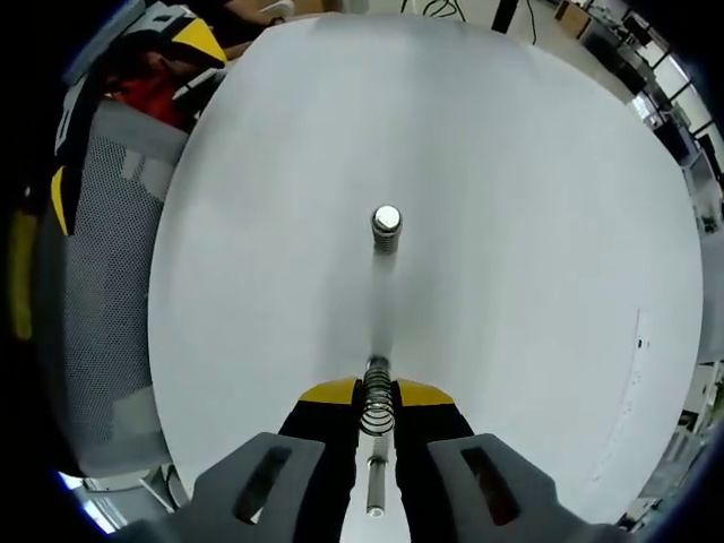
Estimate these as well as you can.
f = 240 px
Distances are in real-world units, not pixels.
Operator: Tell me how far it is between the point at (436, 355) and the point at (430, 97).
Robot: Somewhere around 22.9 centimeters.
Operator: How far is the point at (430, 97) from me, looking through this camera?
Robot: Its depth is about 17.9 centimeters.
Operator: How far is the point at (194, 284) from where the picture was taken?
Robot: Roughly 17.1 centimeters from the viewpoint.
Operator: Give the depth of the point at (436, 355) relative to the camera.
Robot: Estimated at 15.8 centimeters.
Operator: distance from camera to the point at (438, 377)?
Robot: 15.7 centimeters, roughly.
